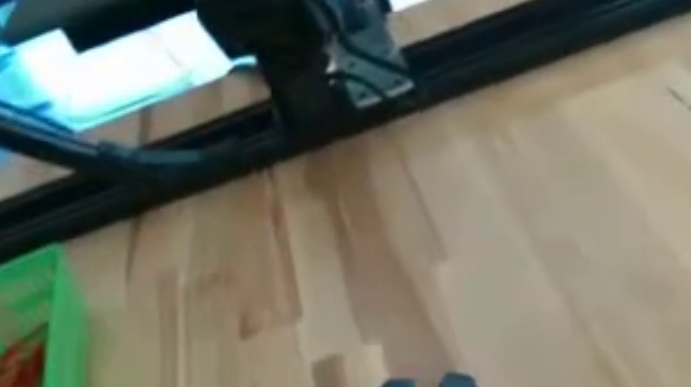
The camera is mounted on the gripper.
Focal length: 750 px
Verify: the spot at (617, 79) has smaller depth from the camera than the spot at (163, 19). Yes
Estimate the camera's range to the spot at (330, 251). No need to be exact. Approximately 520 millimetres
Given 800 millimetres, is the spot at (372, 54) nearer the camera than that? Yes
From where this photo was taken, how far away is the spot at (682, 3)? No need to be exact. Approximately 606 millimetres
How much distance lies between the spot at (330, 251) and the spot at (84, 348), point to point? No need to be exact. Approximately 181 millimetres
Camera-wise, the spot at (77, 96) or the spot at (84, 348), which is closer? The spot at (84, 348)
